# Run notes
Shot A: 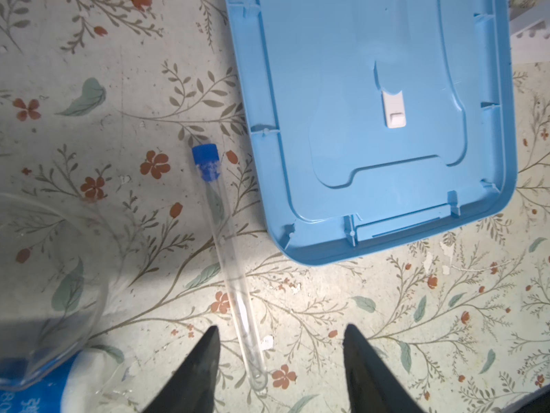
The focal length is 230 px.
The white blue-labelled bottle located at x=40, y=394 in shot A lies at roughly 11.2 centimeters from the camera.
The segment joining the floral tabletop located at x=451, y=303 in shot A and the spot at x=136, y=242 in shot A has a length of 27.4 centimeters.
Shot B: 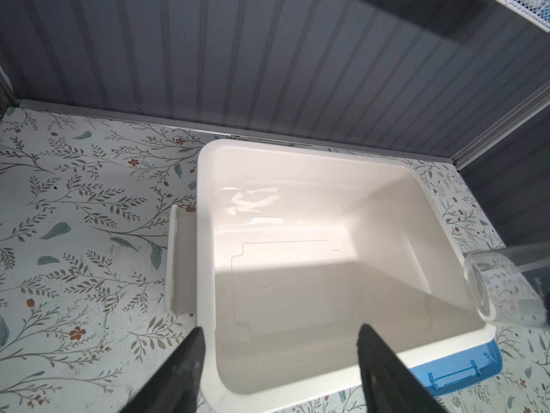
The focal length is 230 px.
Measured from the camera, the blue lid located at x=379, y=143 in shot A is 18.4 centimeters away.
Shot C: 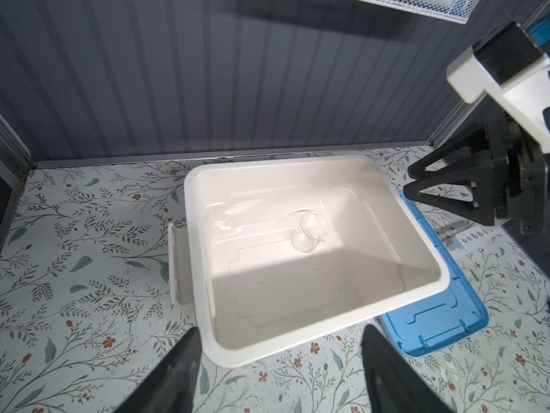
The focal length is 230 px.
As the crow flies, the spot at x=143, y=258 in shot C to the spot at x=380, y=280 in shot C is 42.2 centimeters.
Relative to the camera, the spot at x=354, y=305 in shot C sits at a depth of 43.5 centimeters.
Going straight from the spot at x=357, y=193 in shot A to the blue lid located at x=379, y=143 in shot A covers 4.2 centimeters.
